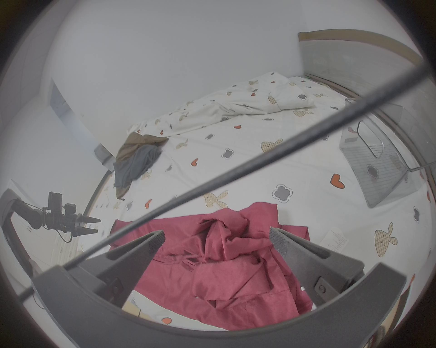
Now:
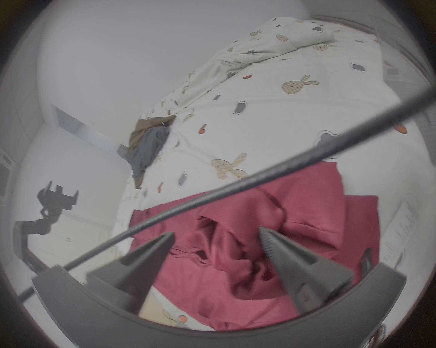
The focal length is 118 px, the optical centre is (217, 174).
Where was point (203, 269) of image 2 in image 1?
[192, 271]
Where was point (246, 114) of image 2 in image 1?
[231, 160]
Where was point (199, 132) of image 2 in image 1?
[192, 164]
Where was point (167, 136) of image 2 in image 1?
[158, 156]
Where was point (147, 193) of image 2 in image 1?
[131, 206]
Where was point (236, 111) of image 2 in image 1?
[224, 155]
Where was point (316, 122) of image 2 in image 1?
[277, 177]
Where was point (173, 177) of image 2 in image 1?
[163, 198]
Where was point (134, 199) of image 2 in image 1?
[114, 208]
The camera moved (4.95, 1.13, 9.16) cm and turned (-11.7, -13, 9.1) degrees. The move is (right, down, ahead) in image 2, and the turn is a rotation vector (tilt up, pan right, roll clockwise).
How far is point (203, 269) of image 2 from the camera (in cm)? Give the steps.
Match in image 1: (192, 271)
Lens distortion: too large to triangulate
Estimated depth ≈ 15.6 cm
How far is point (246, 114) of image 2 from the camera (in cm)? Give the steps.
Match in image 1: (231, 160)
Lens distortion: too large to triangulate
Estimated depth ≈ 26.5 cm
